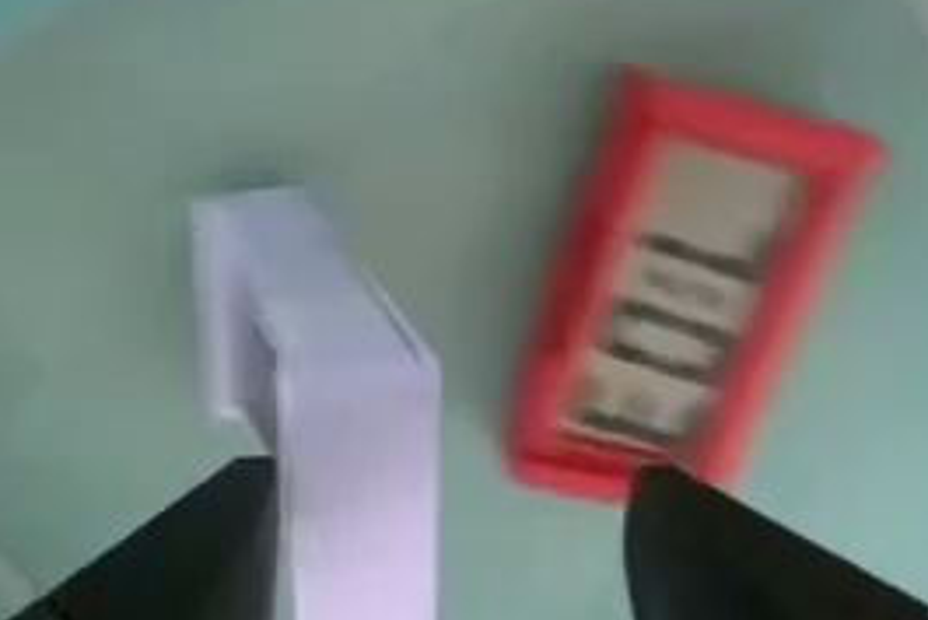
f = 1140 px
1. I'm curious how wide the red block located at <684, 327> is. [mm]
Just about 38mm.
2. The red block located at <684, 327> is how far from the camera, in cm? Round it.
It's roughly 17cm from the lens.
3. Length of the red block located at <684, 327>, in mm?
I'd say 64mm.
